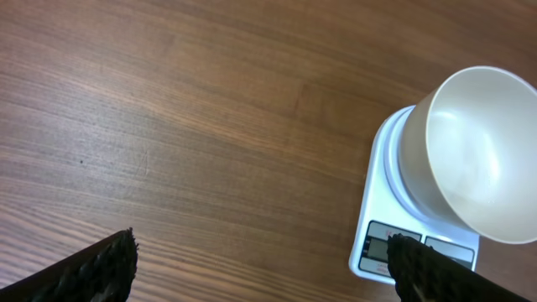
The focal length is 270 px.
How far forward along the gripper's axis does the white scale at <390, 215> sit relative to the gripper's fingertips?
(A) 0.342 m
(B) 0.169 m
(B) 0.169 m
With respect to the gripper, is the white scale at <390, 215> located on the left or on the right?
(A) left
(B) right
(B) right
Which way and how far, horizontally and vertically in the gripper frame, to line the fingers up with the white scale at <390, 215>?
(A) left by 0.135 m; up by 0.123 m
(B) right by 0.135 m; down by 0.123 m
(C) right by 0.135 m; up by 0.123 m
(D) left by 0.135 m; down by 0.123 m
(B) right by 0.135 m; down by 0.123 m
